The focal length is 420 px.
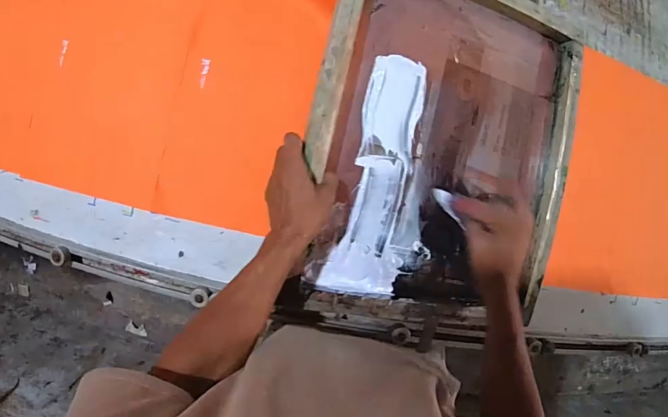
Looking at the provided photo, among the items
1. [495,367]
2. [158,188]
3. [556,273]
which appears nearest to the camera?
[495,367]

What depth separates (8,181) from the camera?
0.632 metres

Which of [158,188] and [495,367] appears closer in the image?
[495,367]

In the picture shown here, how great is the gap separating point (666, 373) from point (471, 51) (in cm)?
194.8

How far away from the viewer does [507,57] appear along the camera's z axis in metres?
0.648

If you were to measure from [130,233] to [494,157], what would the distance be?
0.622m

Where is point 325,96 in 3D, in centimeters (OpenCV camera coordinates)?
(-1.1, -14.8, 54.6)

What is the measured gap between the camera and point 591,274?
0.751m

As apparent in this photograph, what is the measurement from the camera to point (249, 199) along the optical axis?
665 millimetres

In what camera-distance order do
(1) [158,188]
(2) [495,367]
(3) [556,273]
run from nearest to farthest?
(2) [495,367]
(1) [158,188]
(3) [556,273]

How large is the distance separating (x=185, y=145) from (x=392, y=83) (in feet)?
1.120

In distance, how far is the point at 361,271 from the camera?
62.3 centimetres

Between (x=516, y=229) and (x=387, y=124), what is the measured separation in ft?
0.789

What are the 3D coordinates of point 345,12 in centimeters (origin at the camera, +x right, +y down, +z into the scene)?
(1.7, -26.8, 53.5)

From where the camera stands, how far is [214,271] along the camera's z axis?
660 mm

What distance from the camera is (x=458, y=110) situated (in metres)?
0.641

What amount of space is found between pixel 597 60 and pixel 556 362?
47.44 inches

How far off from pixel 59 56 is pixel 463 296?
829mm

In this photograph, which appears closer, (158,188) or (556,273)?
(158,188)

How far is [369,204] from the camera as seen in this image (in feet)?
2.046

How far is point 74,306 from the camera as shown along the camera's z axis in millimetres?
1265

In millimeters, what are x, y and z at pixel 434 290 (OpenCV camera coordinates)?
(164, 135, 669)
